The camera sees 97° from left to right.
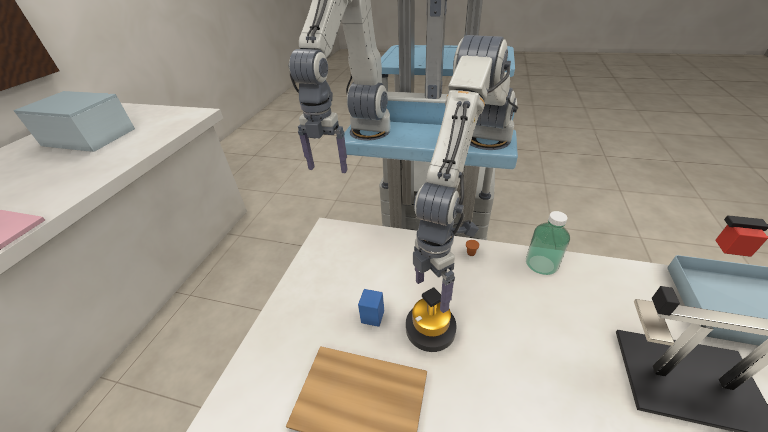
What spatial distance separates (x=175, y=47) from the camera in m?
2.786

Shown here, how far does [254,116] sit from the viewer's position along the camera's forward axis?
3.854 metres

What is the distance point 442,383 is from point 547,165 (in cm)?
247.2

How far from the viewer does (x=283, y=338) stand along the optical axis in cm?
85.4

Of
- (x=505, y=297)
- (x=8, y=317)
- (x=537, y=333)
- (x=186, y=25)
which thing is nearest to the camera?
(x=537, y=333)

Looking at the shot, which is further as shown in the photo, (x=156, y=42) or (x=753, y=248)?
(x=156, y=42)

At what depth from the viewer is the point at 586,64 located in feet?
15.134

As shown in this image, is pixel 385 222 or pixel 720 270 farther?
pixel 385 222

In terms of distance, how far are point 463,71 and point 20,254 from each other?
5.233 feet

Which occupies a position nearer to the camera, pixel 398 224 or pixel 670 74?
pixel 398 224

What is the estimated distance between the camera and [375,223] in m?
2.332

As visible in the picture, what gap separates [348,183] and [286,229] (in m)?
0.648

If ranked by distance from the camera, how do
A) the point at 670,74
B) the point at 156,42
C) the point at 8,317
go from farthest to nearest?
the point at 670,74
the point at 156,42
the point at 8,317

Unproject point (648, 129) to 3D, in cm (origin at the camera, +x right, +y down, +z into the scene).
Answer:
(242.6, -79.4, 314.0)

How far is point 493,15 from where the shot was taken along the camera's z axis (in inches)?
198.09

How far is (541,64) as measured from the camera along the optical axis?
471.2 cm

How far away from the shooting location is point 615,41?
485.4 centimetres

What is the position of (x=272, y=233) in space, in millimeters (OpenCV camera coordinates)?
(-752, 118, 2309)

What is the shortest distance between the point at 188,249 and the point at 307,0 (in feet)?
13.512

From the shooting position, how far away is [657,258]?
196.5cm

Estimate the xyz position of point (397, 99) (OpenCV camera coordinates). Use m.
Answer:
(0.044, -0.380, 1.117)

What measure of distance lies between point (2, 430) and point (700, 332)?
7.089 feet

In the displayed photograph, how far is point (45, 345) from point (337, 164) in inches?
82.15
